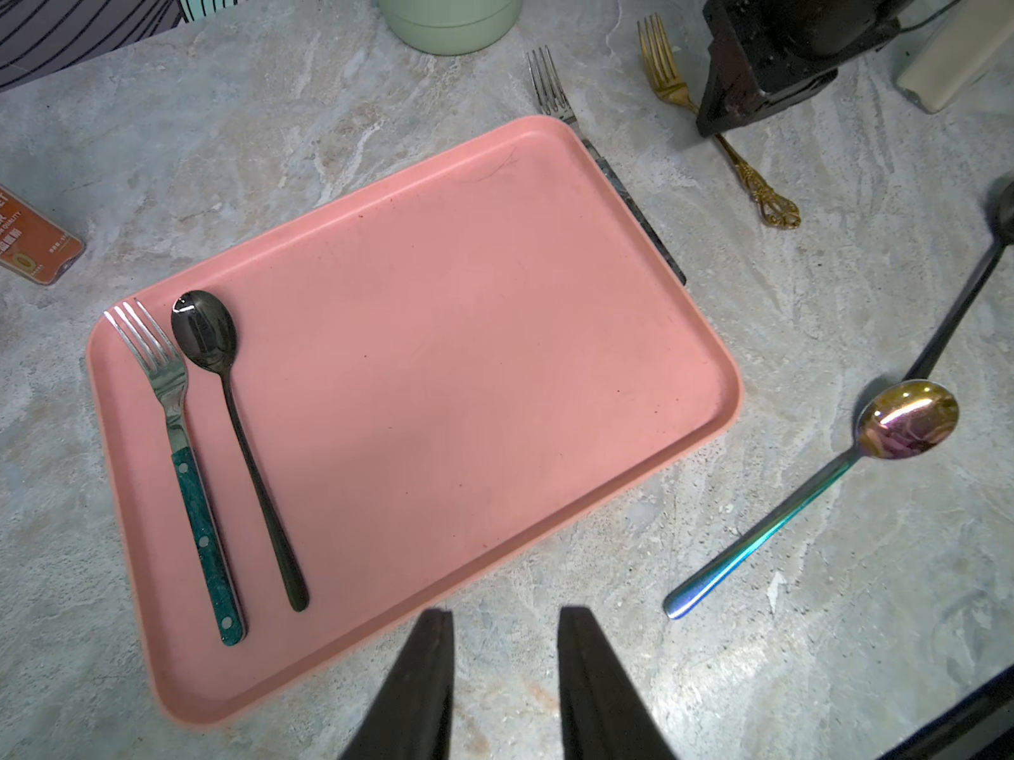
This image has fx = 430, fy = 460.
**Question:** To centre the black spoon seen at column 205, row 334 in a zoomed-in view, which direction should the view window pan, left or right?
(A) right
(B) left
**Answer:** (B)

**Question:** Which way would a fan aimed from the iridescent spoon seen at column 911, row 415 at the black spoon seen at column 205, row 334 push the air, left or right as seen by the camera?
(A) left
(B) right
**Answer:** (A)

**Question:** With pixel columns counted from the left edge, is the centre column minus the iridescent spoon seen at column 911, row 415's column positive or negative?
(A) negative
(B) positive
**Answer:** (A)

